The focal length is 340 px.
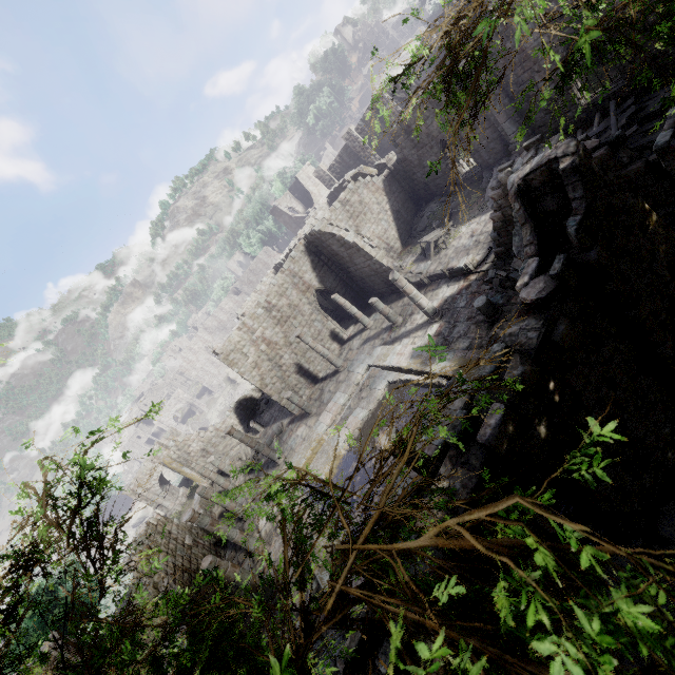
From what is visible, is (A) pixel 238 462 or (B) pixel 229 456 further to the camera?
(B) pixel 229 456

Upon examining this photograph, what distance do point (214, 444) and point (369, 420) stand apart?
65.4 feet

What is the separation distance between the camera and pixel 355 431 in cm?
1684

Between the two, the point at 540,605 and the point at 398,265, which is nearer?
the point at 540,605

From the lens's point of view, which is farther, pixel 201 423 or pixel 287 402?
pixel 201 423

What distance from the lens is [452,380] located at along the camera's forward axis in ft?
41.5

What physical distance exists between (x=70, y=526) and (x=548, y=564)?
12.6 feet

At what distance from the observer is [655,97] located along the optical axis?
45.8 feet

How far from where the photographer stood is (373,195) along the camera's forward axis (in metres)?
26.7

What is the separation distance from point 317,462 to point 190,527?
30.0ft

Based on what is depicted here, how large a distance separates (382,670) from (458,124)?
5717 mm

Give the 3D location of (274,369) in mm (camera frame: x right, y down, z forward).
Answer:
(-4340, 2225, 23344)

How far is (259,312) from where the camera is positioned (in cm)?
2295

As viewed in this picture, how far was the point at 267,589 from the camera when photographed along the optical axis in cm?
1311

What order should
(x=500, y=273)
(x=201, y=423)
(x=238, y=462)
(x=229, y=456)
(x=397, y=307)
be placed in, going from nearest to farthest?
(x=500, y=273) < (x=397, y=307) < (x=238, y=462) < (x=229, y=456) < (x=201, y=423)

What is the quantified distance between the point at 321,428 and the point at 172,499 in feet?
96.1

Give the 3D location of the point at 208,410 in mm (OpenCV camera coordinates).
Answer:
(-25266, 14334, 66000)

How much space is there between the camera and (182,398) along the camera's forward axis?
66125mm

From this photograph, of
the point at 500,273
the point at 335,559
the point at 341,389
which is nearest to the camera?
the point at 335,559

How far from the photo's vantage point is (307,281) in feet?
80.2

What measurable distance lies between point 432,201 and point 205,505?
2840cm

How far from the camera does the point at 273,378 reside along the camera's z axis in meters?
23.0

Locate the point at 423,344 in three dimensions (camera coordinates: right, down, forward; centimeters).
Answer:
(417, 33, 1639)
